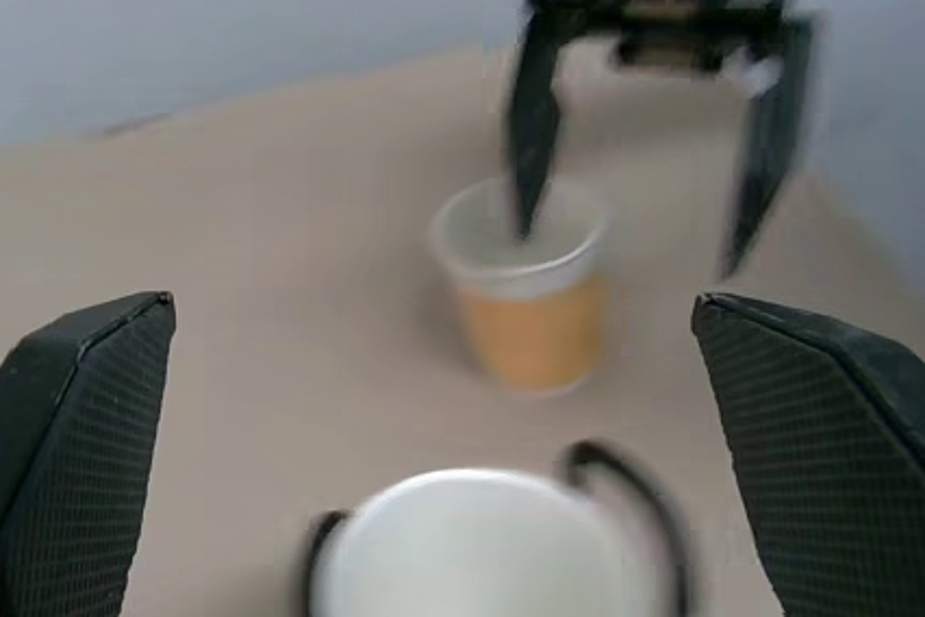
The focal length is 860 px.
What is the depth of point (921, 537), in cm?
6.4
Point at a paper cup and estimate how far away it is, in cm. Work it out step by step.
Location: (528, 294)
Edge pixels: (452, 285), (602, 285)
Size in pixels = 602 − 452 = 150 px
Physical size ≈ 6.2 cm
Depth = focal length × physical size / size in pixels = 860 × 6.2 / 150 = 35.5 cm
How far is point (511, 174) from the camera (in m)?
0.264
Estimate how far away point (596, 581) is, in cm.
22.7
